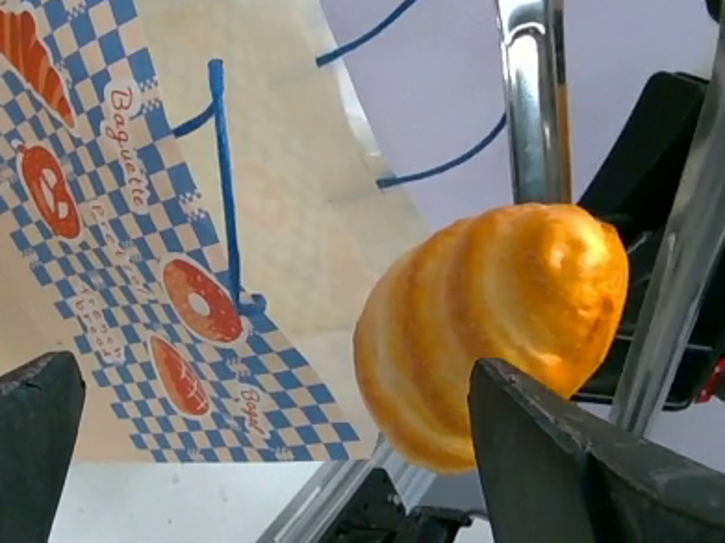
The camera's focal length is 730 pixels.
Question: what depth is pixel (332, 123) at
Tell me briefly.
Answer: Around 40.8cm.

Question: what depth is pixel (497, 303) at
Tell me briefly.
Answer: Around 16.9cm.

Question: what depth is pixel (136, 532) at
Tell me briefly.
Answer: Around 54.3cm.

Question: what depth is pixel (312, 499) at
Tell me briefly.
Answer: Around 69.6cm.

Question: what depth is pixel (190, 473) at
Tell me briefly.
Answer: Around 58.4cm.

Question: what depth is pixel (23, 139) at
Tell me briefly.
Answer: Around 34.4cm.

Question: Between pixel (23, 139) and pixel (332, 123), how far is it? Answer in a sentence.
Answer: It comes to 16.3cm.

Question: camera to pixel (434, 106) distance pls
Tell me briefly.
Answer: Around 75.7cm.

